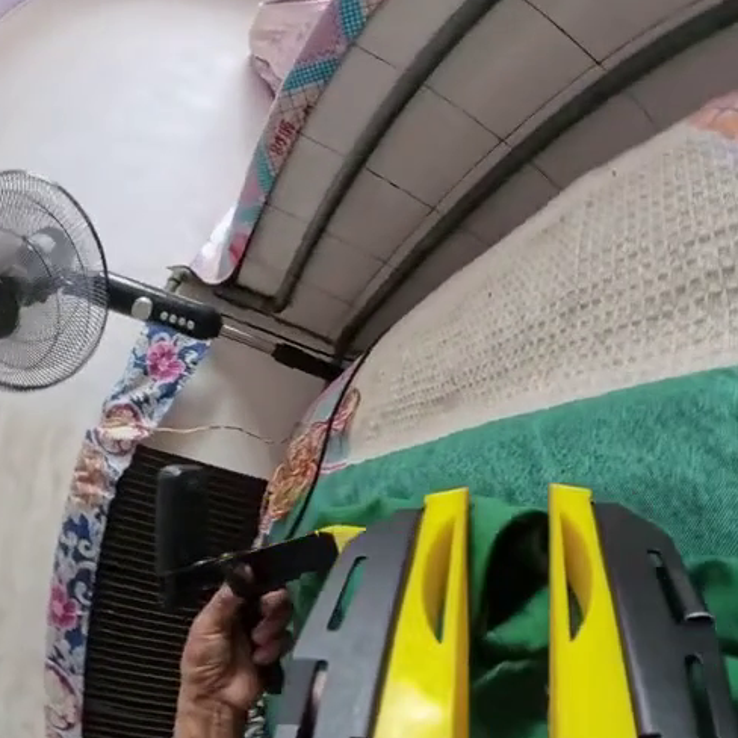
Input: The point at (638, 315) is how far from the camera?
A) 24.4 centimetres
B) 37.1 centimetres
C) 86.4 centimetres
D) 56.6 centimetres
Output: A
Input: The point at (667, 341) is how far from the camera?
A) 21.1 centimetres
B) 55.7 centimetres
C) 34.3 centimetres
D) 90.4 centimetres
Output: A
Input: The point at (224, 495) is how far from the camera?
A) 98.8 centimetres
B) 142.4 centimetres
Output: B
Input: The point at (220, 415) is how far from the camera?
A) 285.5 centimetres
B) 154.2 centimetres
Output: B
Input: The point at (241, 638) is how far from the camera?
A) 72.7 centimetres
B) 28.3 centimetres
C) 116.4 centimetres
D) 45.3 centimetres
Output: B
